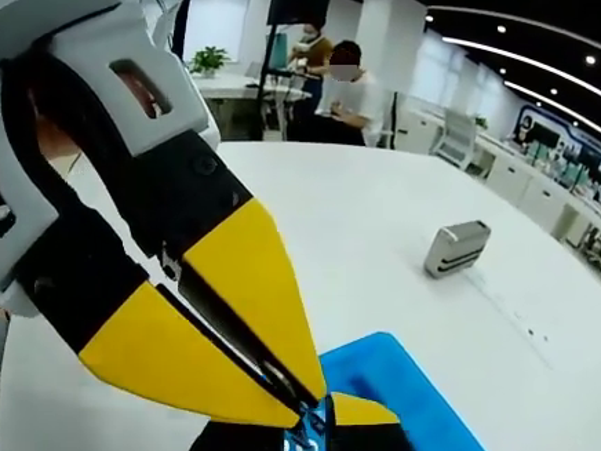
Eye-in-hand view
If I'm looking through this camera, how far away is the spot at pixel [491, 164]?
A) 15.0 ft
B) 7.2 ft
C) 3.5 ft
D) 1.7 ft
B
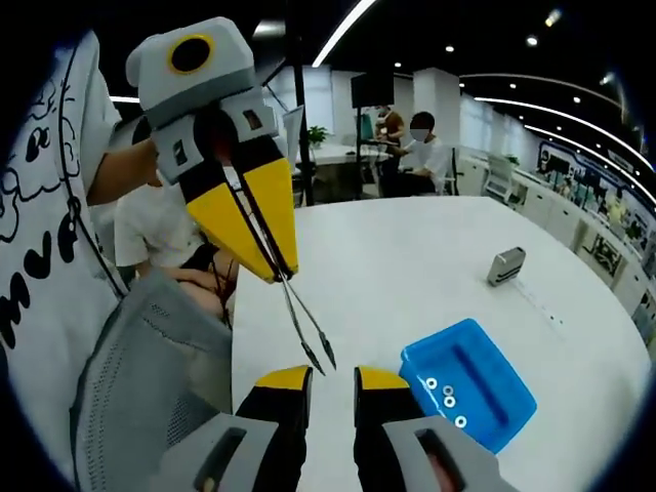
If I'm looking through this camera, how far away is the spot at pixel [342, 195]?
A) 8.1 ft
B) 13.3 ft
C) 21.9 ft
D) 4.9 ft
A
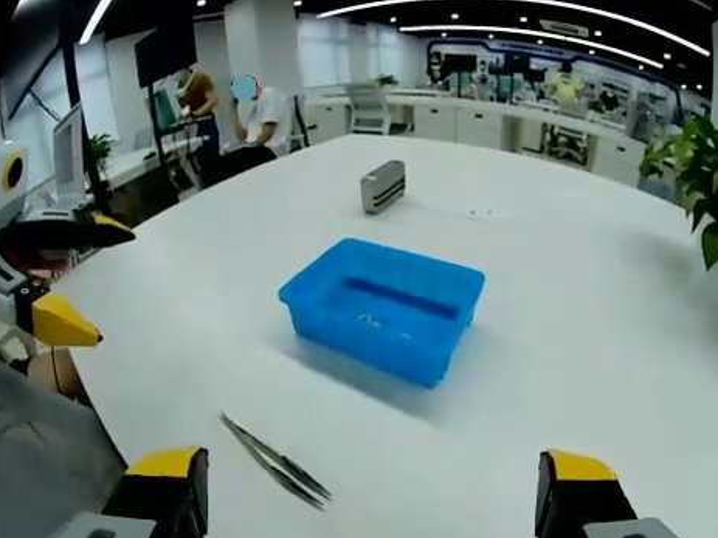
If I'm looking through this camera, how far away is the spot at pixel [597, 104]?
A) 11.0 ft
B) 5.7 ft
A
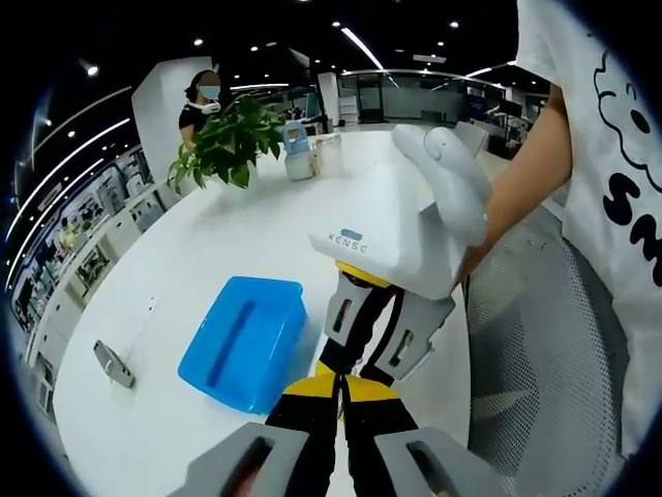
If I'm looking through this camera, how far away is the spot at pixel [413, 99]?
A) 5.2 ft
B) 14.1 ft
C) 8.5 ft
B
